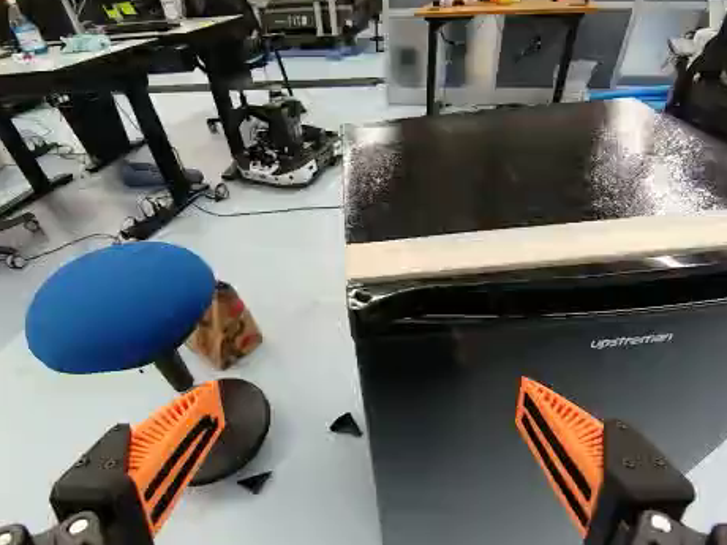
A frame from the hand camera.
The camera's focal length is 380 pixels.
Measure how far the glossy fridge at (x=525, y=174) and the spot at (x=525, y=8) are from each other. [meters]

2.507 m

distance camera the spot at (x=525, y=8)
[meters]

2.324 m

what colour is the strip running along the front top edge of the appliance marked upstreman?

cream or off-white

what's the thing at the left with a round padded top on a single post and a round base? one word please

stool

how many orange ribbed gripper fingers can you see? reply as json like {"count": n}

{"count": 2}

